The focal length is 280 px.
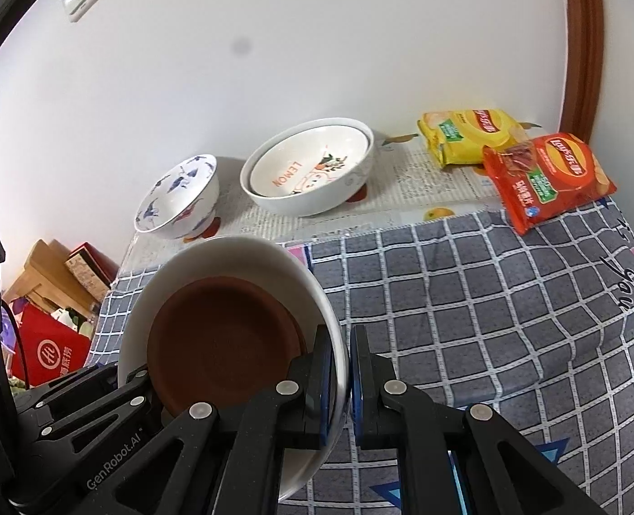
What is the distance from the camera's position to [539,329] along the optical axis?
0.635 feet

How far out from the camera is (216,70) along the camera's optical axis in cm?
35.1

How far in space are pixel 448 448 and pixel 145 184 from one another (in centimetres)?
64.8

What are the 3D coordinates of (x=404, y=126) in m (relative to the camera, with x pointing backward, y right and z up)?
(-0.427, 0.147, 0.227)

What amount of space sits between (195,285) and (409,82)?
1.425ft

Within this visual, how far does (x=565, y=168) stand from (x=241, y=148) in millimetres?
506

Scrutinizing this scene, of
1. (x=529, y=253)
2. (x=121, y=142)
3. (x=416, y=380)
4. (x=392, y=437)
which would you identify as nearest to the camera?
(x=392, y=437)

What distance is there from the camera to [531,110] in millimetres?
362

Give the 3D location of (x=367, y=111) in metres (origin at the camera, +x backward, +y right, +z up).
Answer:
(-0.413, 0.079, 0.243)

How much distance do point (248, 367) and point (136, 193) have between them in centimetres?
59.1

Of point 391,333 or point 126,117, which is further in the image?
point 126,117

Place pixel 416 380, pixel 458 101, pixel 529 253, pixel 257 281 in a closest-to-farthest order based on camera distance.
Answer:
pixel 257 281, pixel 416 380, pixel 529 253, pixel 458 101

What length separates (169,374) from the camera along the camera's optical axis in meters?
0.106

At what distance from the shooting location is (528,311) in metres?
0.211

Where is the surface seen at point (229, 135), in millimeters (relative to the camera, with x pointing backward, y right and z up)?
(-446, -158, 216)

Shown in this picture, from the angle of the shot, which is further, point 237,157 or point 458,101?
point 237,157

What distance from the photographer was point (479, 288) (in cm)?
24.4

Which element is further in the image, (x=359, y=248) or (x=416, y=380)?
(x=359, y=248)

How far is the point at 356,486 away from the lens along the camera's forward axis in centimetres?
17.5

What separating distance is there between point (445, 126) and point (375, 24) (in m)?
0.189

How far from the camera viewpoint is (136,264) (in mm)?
467

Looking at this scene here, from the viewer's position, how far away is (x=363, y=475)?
0.588 feet

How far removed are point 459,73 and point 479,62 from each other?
0.045 meters
